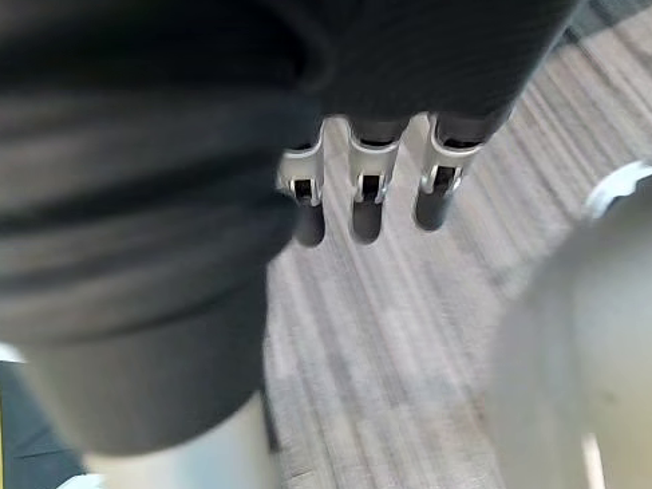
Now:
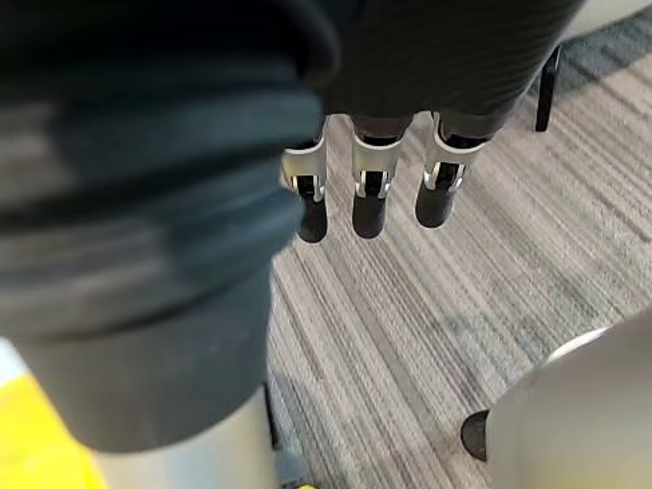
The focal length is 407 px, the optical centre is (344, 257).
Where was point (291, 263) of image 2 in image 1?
hidden
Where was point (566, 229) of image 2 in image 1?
[506, 209]
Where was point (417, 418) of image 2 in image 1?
[340, 369]
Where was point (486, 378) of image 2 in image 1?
[403, 343]
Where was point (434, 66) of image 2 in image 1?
on the gripper
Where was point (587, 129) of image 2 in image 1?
[553, 98]
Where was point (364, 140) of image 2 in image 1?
on the gripper
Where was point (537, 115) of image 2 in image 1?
hidden
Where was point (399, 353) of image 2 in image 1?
[336, 310]
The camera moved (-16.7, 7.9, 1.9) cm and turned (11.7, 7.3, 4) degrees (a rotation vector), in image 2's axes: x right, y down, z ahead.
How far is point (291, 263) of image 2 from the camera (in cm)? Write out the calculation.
In image 1: hidden, so can't triangulate
Depth by eye ~ 73.0 cm
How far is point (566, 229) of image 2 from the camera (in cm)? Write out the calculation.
In image 1: (506, 209)
Lens distortion: small
Without the rotation = (506, 209) rotated by (-11.7, -7.3, -4) degrees = (447, 284)
Disparity in x = 447 - 566 = -119 px
Pixels from centre = 447 - 344 = 103 px
Depth = (focal length * move right - pixels from centre * move ahead) / disparity = (407 * (-16.7) - 103 * 1.9) / (-119) = (-6796.9 - 195.7) / (-119) = -6992.6 / (-119) = 58.8 cm
